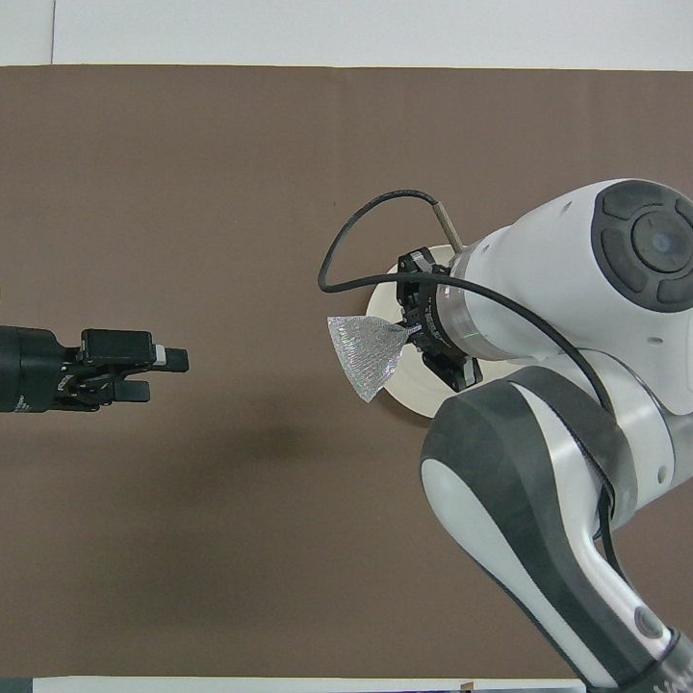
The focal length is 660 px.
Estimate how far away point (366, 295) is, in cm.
85.6
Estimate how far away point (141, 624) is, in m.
0.816
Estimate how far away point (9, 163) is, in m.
0.882
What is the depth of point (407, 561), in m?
0.828
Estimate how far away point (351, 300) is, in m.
0.866
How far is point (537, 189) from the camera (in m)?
0.882
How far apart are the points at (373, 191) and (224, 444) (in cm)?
39.0
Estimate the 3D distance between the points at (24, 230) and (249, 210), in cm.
29.9
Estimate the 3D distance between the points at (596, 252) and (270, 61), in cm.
70.9
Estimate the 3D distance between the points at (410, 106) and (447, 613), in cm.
66.1
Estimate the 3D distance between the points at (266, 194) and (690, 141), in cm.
57.3
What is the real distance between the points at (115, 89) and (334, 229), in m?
0.354
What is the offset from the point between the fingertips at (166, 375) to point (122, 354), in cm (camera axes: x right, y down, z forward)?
-1.3, -2.3, -9.9
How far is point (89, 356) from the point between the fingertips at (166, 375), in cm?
11.8
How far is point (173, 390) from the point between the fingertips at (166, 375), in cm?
19.3
